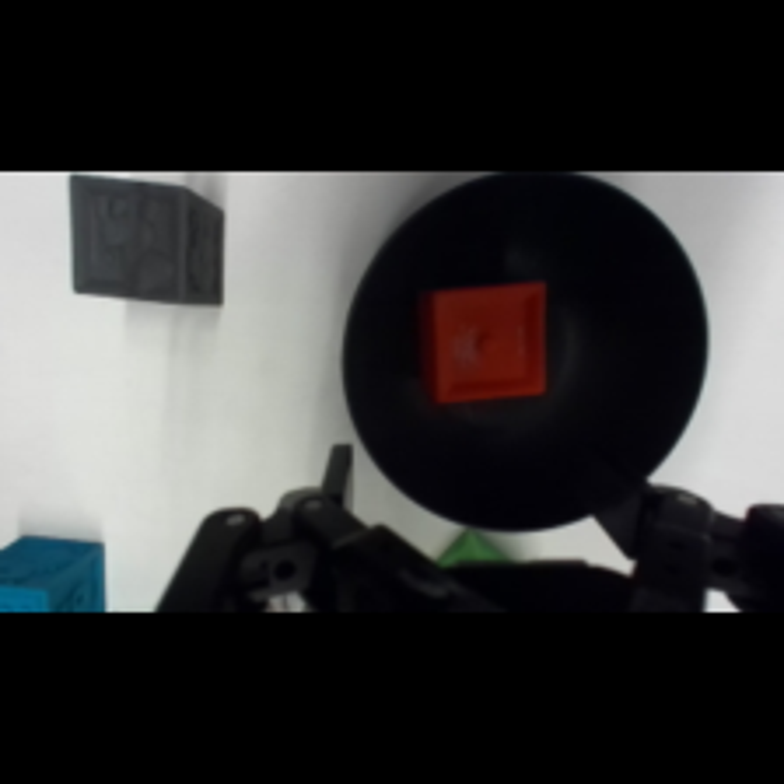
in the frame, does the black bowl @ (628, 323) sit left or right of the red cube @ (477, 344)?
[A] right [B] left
[A] right
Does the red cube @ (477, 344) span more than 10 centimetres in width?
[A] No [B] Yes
[A] No
